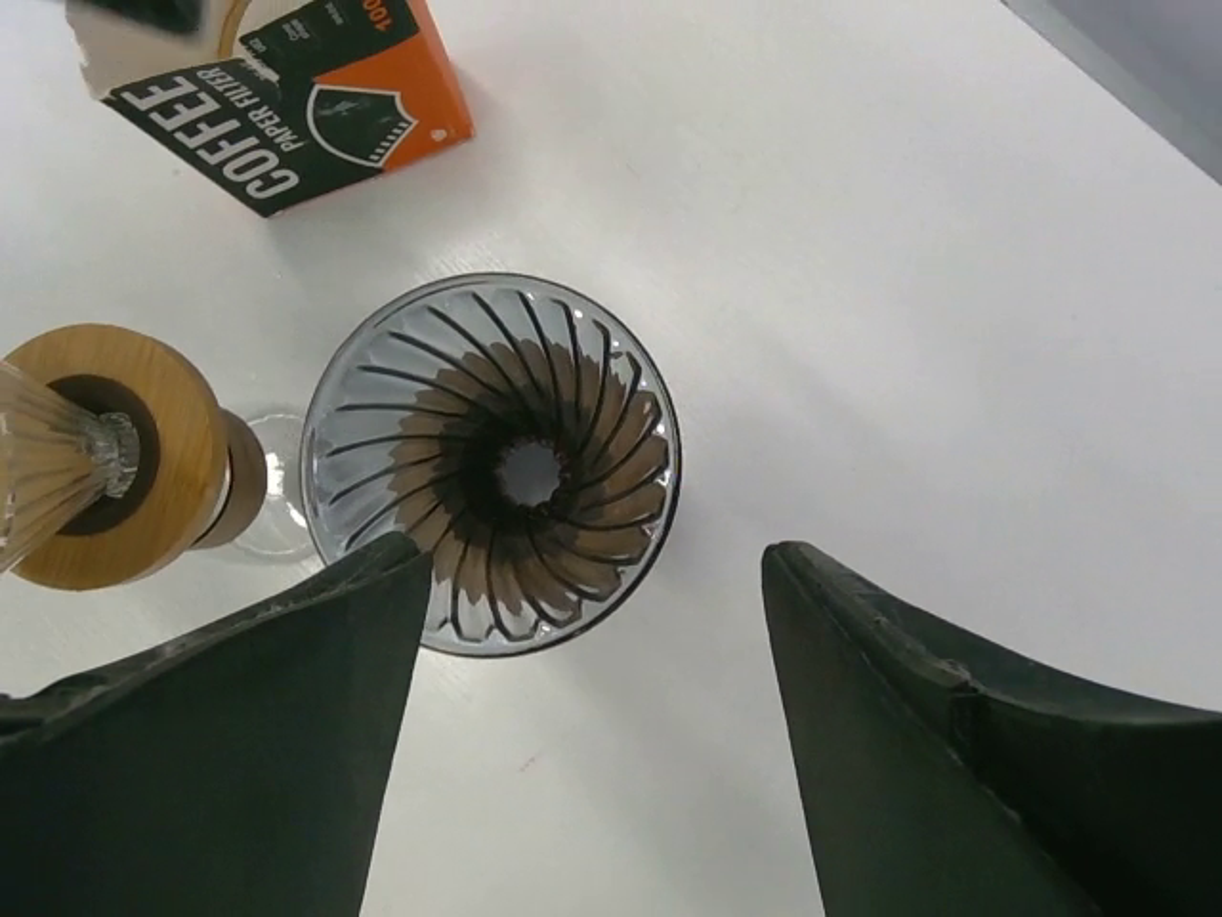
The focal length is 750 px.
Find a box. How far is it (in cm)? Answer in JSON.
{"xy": [294, 100], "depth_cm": 34.7}
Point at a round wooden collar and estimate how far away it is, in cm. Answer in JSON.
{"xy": [111, 367], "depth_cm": 27.8}
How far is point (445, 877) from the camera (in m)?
0.396
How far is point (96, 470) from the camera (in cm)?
27.2
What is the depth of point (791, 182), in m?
0.417
